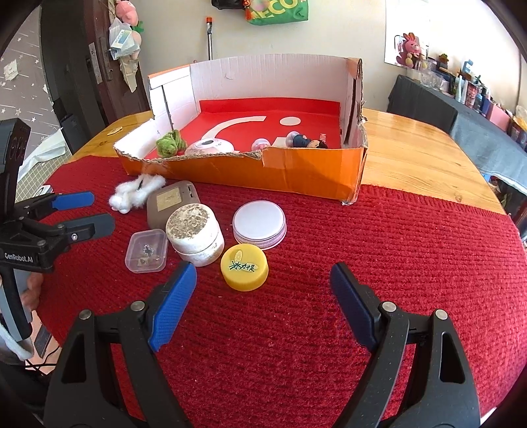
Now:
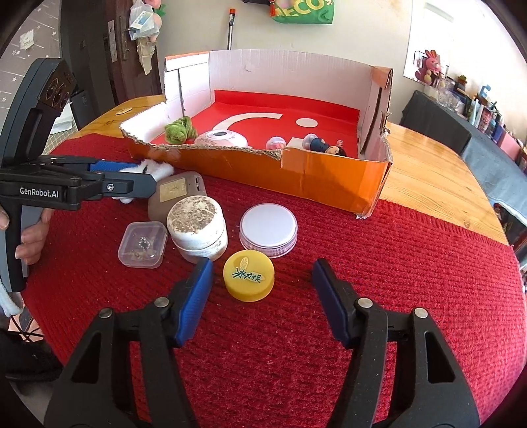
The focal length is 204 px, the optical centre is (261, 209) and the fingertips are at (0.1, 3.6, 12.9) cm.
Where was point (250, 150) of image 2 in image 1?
[233, 154]
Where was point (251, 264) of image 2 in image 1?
[245, 256]
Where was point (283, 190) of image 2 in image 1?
[270, 187]
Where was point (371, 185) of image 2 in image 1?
[350, 172]
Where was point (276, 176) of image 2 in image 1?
[261, 175]
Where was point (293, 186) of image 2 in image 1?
[278, 182]
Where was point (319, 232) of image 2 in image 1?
[307, 222]
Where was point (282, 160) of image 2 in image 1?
[263, 159]
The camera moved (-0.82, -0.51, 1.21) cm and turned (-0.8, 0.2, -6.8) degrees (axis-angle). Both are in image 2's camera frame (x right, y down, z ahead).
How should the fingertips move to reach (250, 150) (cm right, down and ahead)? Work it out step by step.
Match in image 1: (233, 154)
Lens distortion: small
With the camera's turn undone = (233, 154) rotated by (0.8, -0.2, 6.8) degrees = (239, 148)
Parallax in x = 239 - 250 = -11 px
Pixels from centre = 239 - 261 = -22 px
Depth = (focal length * move right - pixels from centre * move ahead) / parallax = (204 * (-0.82) - (-22) * 1.21) / (-11) = (-167.28 - (-26.62)) / (-11) = -140.66 / (-11) = 12.8 cm
Right of the camera = (x - centre x) * depth / focal length = (250 - 261) * 12.8 / 204 = -0.7 cm
Down from the camera = (y - centre y) * depth / focal length = (150 - 209) * 12.8 / 204 = -3.7 cm
Offset = (right, down, depth) - fingertips = (-0.7, -3.7, 12.8) - (0.1, 3.6, 12.9) = (-0.8, -7.3, -0.1) cm
Between the fingers? no
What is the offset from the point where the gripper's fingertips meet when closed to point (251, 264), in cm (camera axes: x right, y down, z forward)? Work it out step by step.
Match in image 1: (245, 256)
Lens distortion: small
With the camera's turn undone = (245, 256) rotated by (0.8, -0.2, 6.8) degrees = (239, 251)
Parallax in y = 251 - 264 = -13 px
Pixels from centre = 251 - 209 = 42 px
Depth = (focal length * move down - pixels from centre * move ahead) / parallax = (204 * (-0.51) - 42 * 1.21) / (-13) = (-104.04 - 50.82) / (-13) = -154.86 / (-13) = 11.9 cm
Right of the camera = (x - centre x) * depth / focal length = (251 - 261) * 11.9 / 204 = -0.6 cm
Down from the camera = (y - centre y) * depth / focal length = (264 - 209) * 11.9 / 204 = 3.2 cm
Offset = (right, down, depth) - fingertips = (-0.6, 3.2, 11.9) - (0.1, 3.6, 12.9) = (-0.7, -0.4, -1.0) cm
Between the fingers? yes
